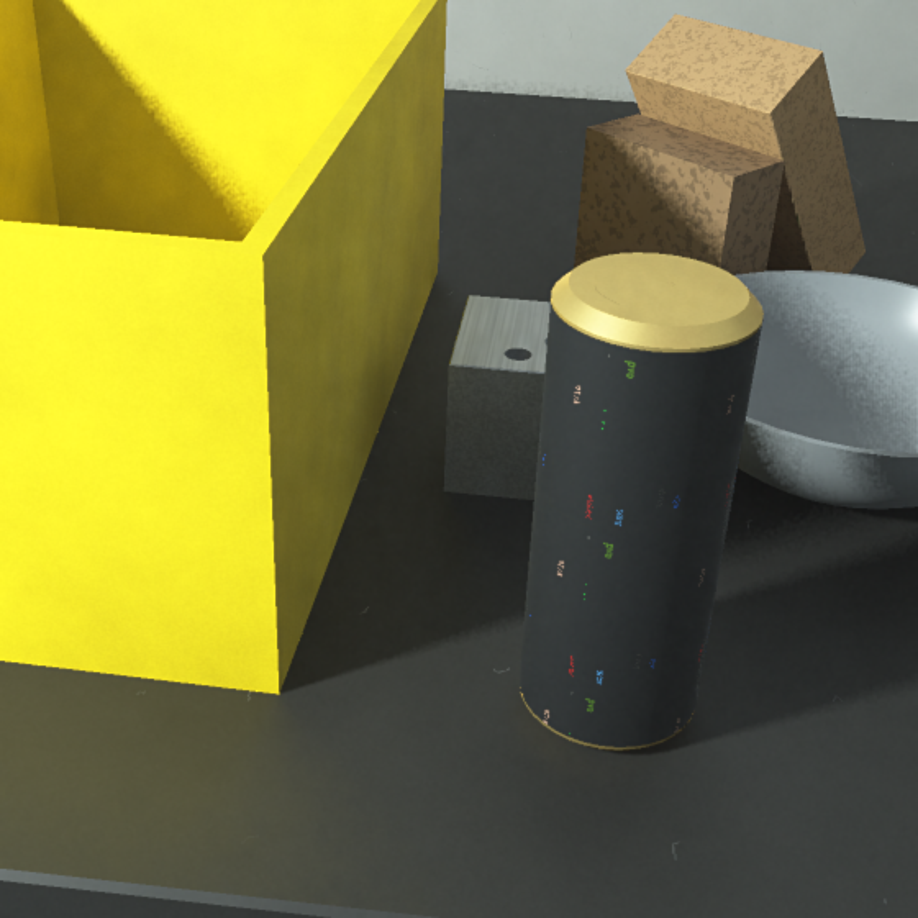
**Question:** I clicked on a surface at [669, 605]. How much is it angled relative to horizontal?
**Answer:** around 90 deg

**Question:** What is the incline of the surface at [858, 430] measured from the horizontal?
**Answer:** around 0 deg

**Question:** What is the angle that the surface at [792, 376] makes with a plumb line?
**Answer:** around 54 deg

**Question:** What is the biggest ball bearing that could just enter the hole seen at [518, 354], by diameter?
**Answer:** around 1.0 cm

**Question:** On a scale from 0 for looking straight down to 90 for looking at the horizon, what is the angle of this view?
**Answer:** around 59 deg

